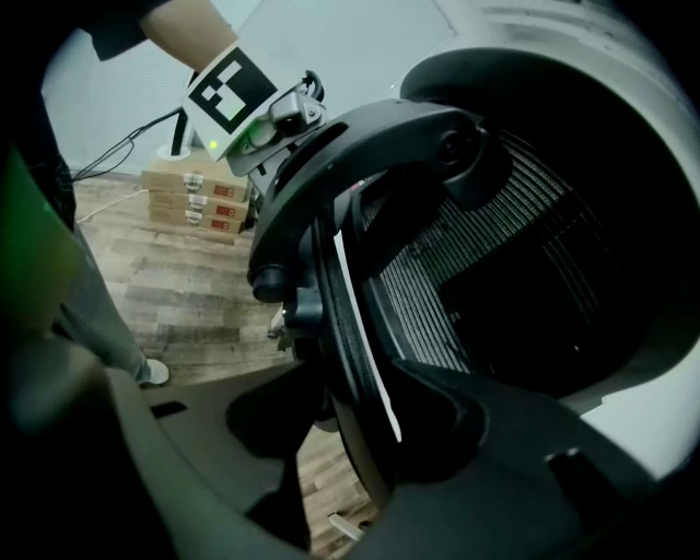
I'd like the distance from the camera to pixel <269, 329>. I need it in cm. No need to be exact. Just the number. 89
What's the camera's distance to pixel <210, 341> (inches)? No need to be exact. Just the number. 26
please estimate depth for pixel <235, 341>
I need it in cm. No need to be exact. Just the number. 75
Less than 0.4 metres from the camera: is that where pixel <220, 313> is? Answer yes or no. no
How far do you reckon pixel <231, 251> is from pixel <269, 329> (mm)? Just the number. 639
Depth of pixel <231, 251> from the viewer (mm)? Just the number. 1009
